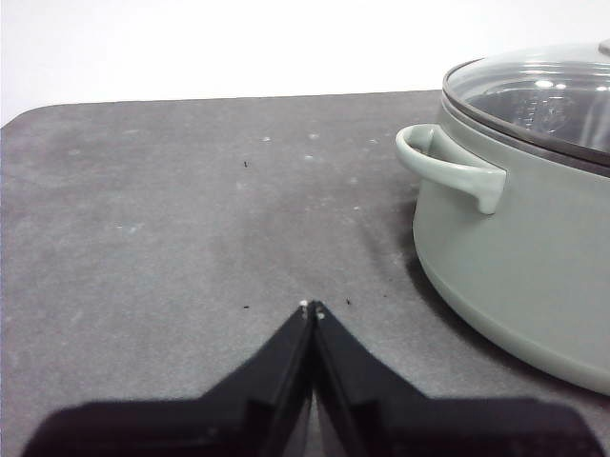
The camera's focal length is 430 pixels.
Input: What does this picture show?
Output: A pale green pot with a clear lid stands on a dark grey surface, with a black gripper at the bottom of the view.
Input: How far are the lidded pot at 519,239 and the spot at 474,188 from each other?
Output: The distance is about 3.4 cm.
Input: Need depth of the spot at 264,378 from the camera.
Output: 8.6 cm.
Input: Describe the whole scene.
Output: A mostly bare, dark grey surface with a few small dark specks fills most of the view, with a plain white background behind it. On the right is part of a pale grey-green pot with a side handle and a transparent lid. The dark fingers of a gripper reach in from the bottom edge.
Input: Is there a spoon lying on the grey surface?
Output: No, there is no spoon on the surface.
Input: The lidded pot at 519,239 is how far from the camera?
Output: Maybe 21.4 cm.
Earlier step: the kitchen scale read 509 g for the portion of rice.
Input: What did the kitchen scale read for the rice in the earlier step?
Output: 509 g
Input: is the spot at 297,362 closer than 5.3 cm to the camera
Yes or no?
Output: No
